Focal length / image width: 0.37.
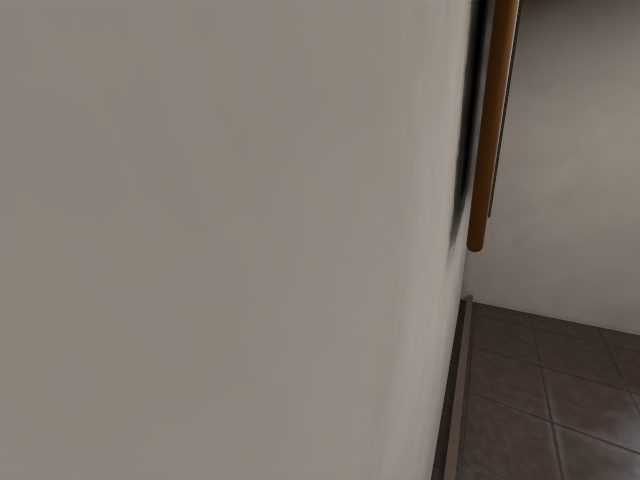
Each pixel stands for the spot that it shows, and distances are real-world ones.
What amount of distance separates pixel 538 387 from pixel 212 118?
100.49 inches

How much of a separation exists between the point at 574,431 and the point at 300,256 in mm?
2374

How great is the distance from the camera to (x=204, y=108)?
0.199 ft

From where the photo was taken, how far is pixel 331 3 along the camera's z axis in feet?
0.329

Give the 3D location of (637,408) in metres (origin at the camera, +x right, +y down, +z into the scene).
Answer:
(1.981, 1.051, 1.606)

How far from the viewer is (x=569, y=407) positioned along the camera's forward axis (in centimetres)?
165.4

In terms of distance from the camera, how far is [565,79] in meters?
1.769

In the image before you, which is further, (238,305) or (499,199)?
(499,199)

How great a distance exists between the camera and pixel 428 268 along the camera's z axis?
16.25 inches

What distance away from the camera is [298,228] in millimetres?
98

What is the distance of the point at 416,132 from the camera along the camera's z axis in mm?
242

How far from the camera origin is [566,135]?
1.870 m

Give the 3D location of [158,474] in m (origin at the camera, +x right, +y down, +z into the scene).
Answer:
(-0.038, 0.056, 0.061)

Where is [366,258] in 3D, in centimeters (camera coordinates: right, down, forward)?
(3.0, 1.2, 16.5)

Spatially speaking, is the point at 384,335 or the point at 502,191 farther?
the point at 502,191

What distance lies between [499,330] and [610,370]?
673 millimetres

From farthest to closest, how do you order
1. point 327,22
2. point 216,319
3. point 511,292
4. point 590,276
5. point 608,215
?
1. point 511,292
2. point 590,276
3. point 608,215
4. point 327,22
5. point 216,319

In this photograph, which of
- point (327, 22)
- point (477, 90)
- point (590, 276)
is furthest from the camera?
point (590, 276)

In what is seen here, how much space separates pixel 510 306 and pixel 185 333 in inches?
124.67

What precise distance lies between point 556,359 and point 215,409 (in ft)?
9.151

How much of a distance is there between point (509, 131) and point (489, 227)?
81.0 cm

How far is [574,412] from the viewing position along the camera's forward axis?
162.4 centimetres

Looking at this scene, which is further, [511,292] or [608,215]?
[511,292]
